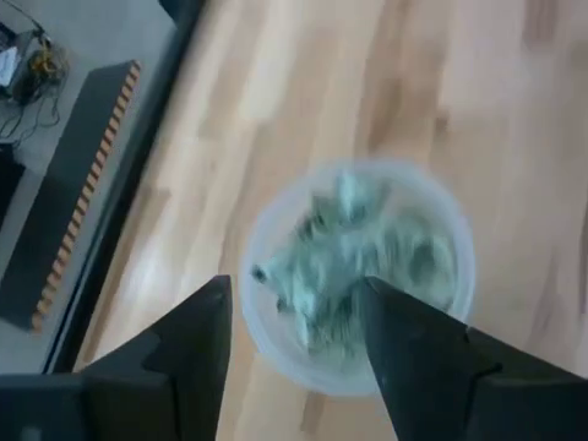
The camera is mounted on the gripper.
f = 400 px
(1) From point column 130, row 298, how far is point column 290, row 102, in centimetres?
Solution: Estimated: 22.2 cm.
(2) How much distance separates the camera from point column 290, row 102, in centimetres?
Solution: Roughly 33.9 cm.
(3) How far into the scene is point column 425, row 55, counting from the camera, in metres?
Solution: 0.297 m or so.
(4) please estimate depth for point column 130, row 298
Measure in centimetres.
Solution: Point column 130, row 298 sits about 34.2 cm away.
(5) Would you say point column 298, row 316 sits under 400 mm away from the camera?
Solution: yes
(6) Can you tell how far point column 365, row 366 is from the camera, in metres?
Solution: Its depth is about 0.172 m.
